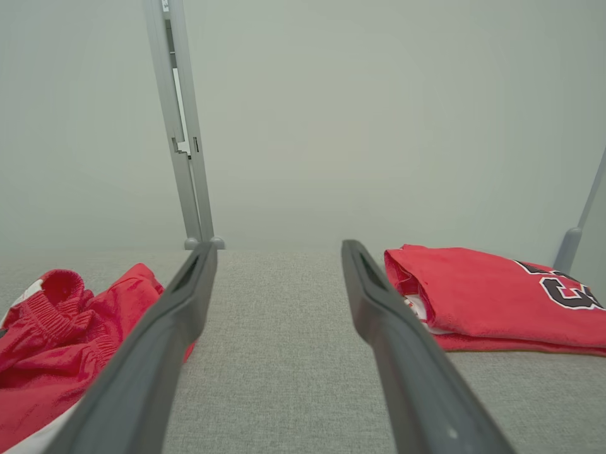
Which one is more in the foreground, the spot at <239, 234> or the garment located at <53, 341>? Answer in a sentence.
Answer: The spot at <239, 234> and the garment located at <53, 341> differ in depth, and the closer of them is the garment located at <53, 341>.
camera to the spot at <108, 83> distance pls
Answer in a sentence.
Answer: The camera is separated from the spot at <108, 83> by 64.9 cm.
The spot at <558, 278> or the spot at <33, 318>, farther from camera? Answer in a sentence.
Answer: Given the spot at <558, 278> and the spot at <33, 318>, the farther one from the lens is the spot at <558, 278>.
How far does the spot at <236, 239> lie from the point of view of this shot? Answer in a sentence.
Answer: From the lens, the spot at <236, 239> is about 82.2 cm away.
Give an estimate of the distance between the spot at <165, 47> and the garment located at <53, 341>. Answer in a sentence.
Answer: The 3D distance between the spot at <165, 47> and the garment located at <53, 341> comes to 64.0 cm.
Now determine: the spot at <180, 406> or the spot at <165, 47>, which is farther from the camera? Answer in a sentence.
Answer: Between the spot at <180, 406> and the spot at <165, 47>, the one lying at greater depth is the spot at <165, 47>.
